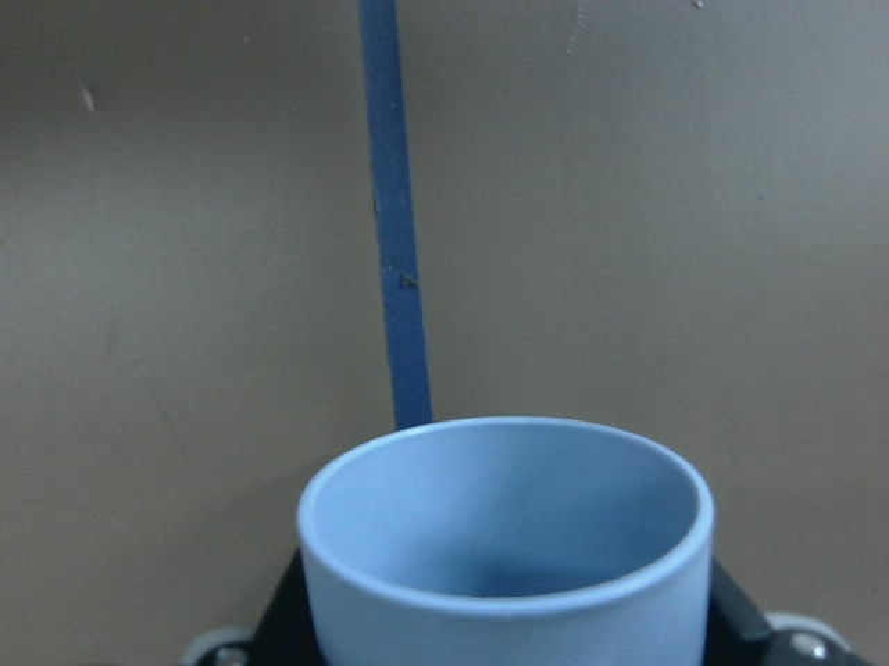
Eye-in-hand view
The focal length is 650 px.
Work out how far the gripper fingertips are from the cup. Answer in cm.
About 0.7 cm.

